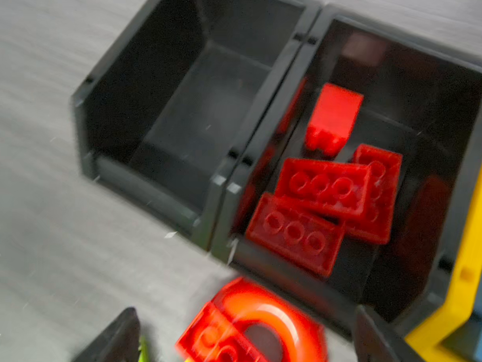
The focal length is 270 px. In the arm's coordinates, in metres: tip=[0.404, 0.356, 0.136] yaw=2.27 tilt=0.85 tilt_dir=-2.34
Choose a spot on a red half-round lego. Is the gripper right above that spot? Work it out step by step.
Red half-round lego: pixel (255, 343)
Spot straight below the gripper: (262, 300)
Offset right in the picture: about -0.007 m
Offset up in the picture: about -0.028 m
Picture right, in the arm's axes = (cos(yaw), sin(yaw)) = (cos(2.27), sin(2.27)) = (-0.644, 0.765)
Picture up, in the arm's axes = (-sin(yaw), cos(yaw)) = (-0.765, -0.644)
Move = offset right * picture right + offset up * picture up = -0.007 * (-0.644, 0.765) + (-0.028) * (-0.765, -0.644) = (0.026, 0.013) m
New position = tip + move = (0.404, 0.356) + (0.026, 0.013) = (0.430, 0.369) m
Length of the move = sqrt(0.026^2 + 0.013^2) = 0.029 m
Lined up (within 0.02 m)? 0.029 >= 0.02, so no
